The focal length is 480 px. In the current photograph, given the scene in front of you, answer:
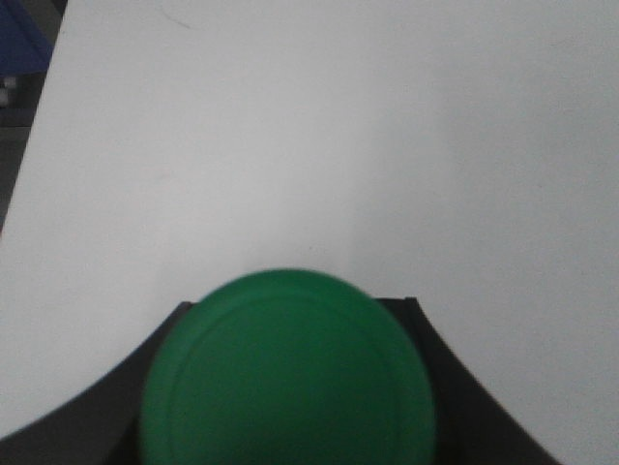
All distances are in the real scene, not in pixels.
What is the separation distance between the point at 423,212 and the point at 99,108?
0.424ft

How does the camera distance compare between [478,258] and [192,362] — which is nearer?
[192,362]

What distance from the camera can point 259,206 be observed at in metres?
0.166

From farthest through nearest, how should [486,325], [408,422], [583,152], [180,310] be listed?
[583,152], [486,325], [180,310], [408,422]

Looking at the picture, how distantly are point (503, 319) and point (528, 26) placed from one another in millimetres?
117

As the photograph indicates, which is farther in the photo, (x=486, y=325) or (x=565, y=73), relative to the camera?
(x=565, y=73)

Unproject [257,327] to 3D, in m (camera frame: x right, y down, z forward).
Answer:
(-0.007, 0.019, 0.079)

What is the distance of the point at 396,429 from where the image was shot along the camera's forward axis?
71 mm

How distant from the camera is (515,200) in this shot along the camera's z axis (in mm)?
160

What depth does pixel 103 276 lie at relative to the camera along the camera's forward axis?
0.160m

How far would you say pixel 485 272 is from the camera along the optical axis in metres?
0.152

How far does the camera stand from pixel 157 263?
0.161 m

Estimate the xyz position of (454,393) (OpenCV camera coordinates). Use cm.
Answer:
(2.7, 3.1, 8.2)

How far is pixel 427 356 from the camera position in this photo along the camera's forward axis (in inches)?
3.63

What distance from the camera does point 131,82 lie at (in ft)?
0.629

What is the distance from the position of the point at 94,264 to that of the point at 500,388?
133 millimetres

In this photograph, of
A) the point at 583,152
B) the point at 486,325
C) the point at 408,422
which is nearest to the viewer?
the point at 408,422

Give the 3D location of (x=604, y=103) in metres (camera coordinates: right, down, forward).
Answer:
(0.110, -0.039, 0.174)

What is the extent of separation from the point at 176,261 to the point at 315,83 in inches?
3.34

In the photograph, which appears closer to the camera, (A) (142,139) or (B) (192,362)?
(B) (192,362)

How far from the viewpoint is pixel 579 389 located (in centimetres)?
13.8

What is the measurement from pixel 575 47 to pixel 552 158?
51mm

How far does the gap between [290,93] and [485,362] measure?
0.115 meters
